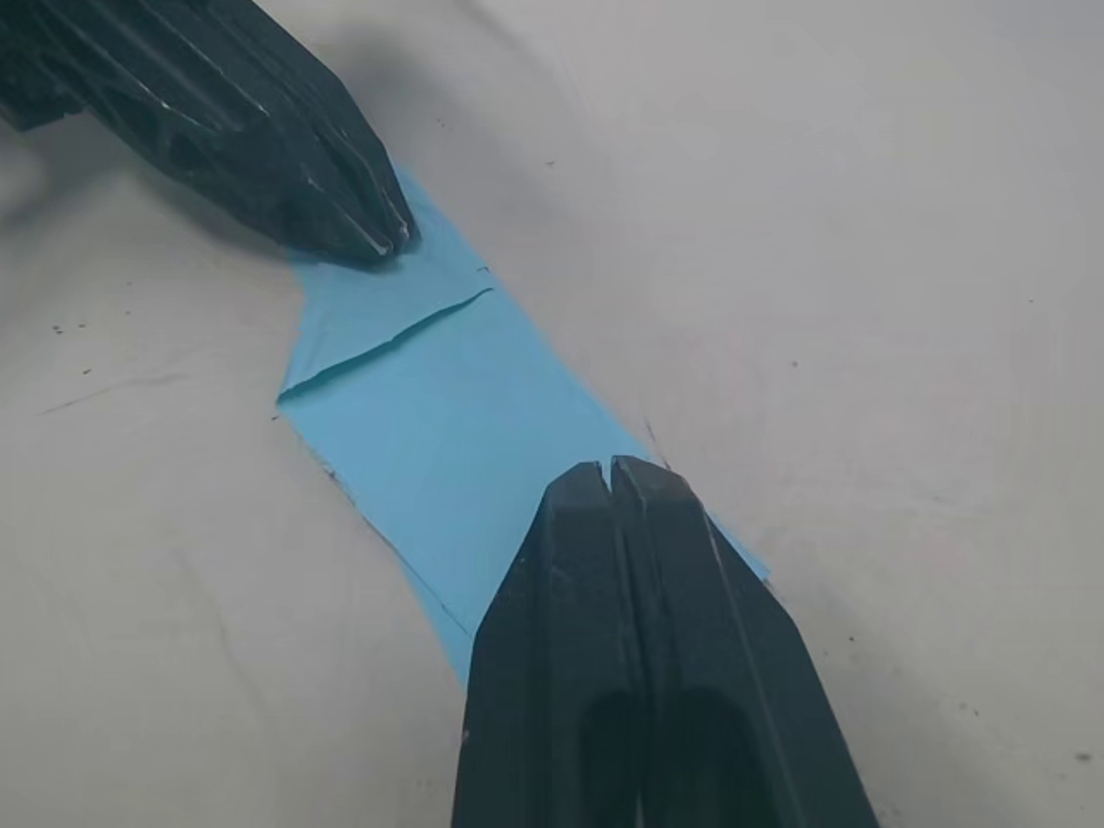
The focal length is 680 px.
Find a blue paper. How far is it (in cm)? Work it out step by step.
Pixel: (426, 388)
Edge pixels: (350, 497), (538, 335)
Span in the image = √((538 - 350)² + (497 - 335)²) = 248 px
Actual span ≈ 4.0 cm
Depth = focal length · actual span / span in the image = 680 · 4.0 / 248 = 11.0 cm
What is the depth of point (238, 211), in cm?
12.0
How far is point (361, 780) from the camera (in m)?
0.080
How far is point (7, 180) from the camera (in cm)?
12.5
